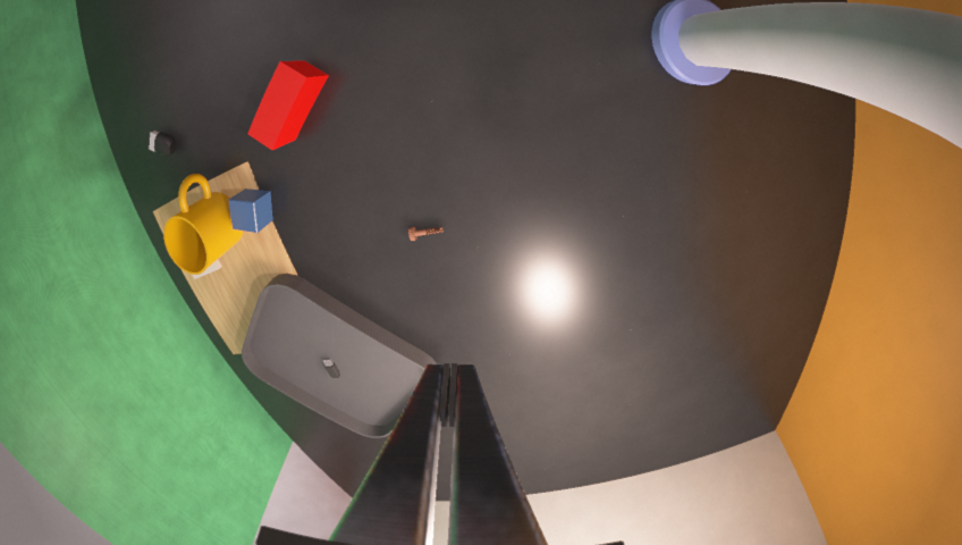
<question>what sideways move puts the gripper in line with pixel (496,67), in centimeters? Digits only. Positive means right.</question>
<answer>+2.7</answer>
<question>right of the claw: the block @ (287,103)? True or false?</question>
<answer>False</answer>
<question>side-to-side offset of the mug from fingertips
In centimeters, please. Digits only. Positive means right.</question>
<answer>-29.2</answer>
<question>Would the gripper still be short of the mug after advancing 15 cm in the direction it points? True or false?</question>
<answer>True</answer>
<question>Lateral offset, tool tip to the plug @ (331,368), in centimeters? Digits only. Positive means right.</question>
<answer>-20.5</answer>
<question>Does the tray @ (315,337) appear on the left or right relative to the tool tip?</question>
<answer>left</answer>
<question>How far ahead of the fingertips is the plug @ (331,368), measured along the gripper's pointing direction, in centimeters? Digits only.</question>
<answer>27.3</answer>
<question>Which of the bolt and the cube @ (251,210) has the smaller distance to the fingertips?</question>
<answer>bolt</answer>
